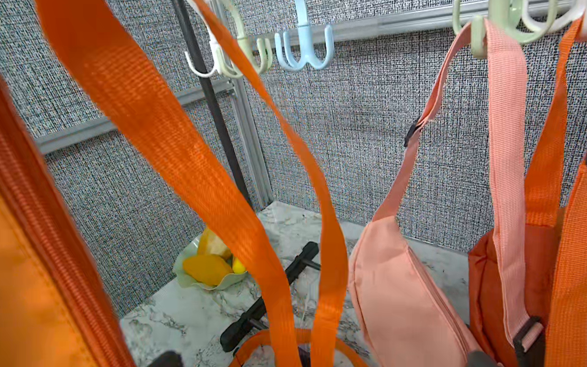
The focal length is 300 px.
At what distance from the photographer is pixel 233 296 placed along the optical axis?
71.1 centimetres

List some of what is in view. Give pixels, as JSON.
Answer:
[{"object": "dangling strap", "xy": [197, 176]}]

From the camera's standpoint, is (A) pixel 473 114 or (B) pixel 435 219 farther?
(B) pixel 435 219

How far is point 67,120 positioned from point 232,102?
1.285 ft

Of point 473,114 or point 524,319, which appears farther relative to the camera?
point 473,114

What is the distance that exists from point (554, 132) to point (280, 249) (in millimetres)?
683

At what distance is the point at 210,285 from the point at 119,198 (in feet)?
0.969

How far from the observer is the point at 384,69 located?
24.60 inches

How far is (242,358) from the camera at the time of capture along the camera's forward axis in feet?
1.785

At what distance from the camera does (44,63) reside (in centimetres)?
62.4

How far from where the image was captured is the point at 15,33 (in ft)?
1.944

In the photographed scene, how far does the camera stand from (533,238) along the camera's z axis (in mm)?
264

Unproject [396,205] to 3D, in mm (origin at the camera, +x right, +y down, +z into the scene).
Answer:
(132, 26, 362)

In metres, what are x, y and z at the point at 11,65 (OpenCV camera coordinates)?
(-0.494, -0.191, 0.593)

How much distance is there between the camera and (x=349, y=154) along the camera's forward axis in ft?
2.565

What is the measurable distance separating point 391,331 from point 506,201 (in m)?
0.225

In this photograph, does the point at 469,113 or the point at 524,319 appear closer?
the point at 524,319

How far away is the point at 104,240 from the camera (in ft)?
2.456
